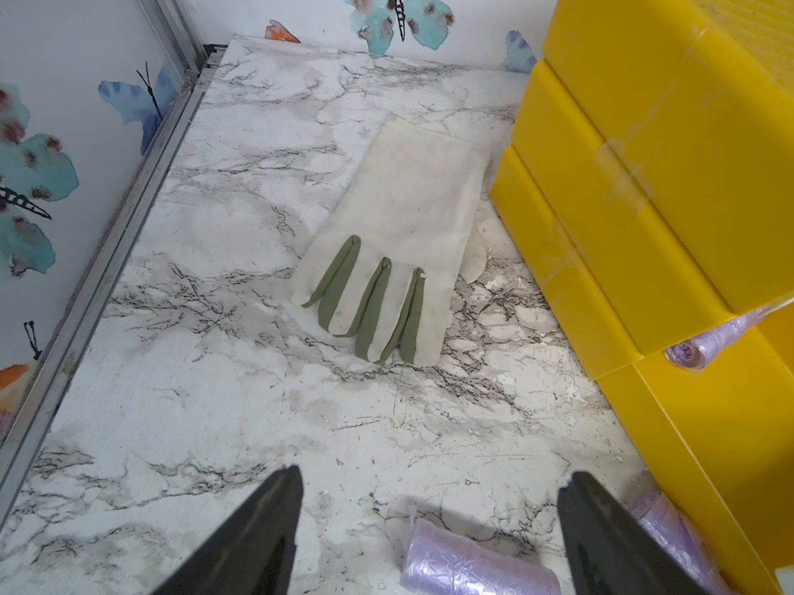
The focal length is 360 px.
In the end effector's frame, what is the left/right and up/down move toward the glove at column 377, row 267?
1.8 inches left and 2.1 inches down.
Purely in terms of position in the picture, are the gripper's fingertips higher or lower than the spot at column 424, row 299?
Lower.
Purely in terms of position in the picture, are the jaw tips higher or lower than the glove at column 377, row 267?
Lower.
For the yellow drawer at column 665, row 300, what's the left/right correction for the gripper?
5.6 inches right.
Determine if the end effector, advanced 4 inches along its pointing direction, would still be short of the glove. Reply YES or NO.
YES.
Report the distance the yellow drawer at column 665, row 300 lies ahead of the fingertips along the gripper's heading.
4.8 inches.
